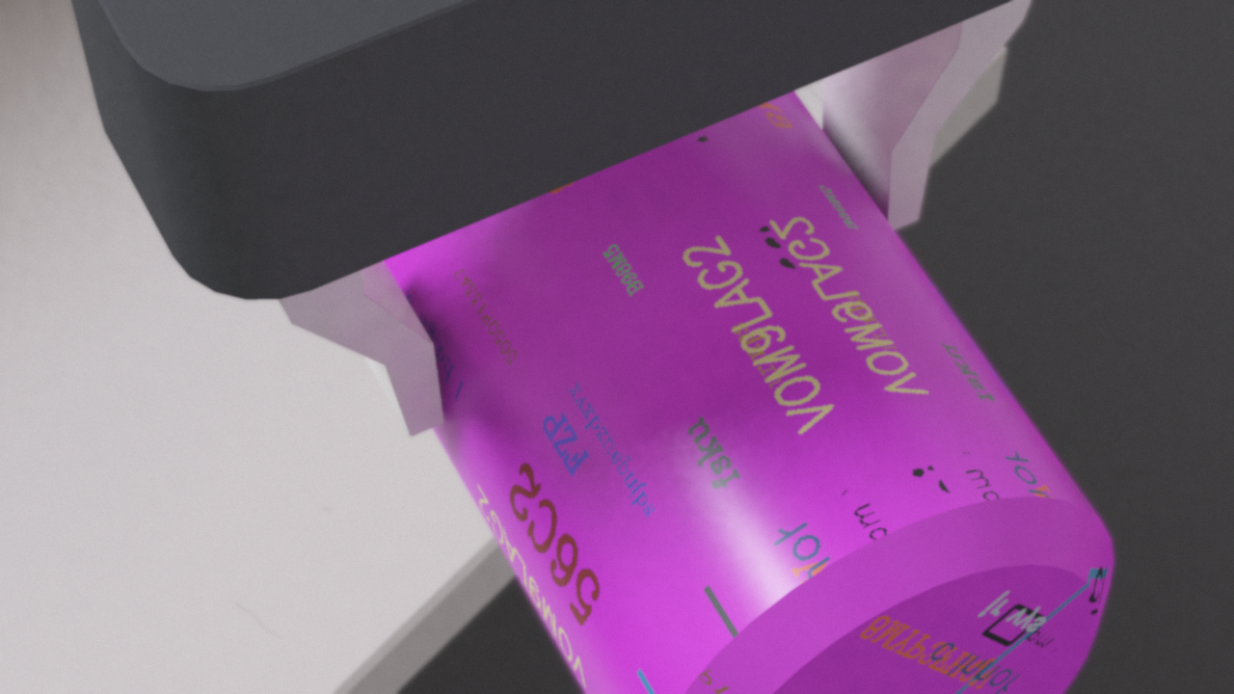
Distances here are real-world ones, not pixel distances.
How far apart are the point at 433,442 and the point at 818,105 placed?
5.73 inches

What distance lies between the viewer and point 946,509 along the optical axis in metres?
0.41

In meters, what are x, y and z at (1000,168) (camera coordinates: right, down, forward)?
(0.222, -0.104, 1.966)

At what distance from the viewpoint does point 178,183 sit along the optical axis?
1.270 ft

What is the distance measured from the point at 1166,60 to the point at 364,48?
65.99 inches

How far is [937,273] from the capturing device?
1930 mm

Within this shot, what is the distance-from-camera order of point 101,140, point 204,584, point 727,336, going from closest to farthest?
point 727,336 < point 204,584 < point 101,140

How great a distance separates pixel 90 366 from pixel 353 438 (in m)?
0.07

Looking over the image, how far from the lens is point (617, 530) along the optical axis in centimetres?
42.8

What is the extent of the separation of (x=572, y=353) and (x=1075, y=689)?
139.8 centimetres

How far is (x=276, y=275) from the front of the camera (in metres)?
0.40

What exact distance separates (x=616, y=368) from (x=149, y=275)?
0.47 metres

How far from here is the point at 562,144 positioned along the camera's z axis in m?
0.40

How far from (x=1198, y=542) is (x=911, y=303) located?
1.44 m

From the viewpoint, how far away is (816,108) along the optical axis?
3.002 ft

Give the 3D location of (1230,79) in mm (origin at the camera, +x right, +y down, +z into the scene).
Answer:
(362, -158, 2001)

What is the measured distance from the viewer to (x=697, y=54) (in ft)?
1.32

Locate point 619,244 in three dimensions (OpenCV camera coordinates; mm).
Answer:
(0, -13, 441)

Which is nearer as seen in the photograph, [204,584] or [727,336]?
[727,336]

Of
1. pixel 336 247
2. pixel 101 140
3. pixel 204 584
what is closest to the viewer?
pixel 336 247

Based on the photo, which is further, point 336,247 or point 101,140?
point 101,140

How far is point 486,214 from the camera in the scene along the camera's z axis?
1.333 ft
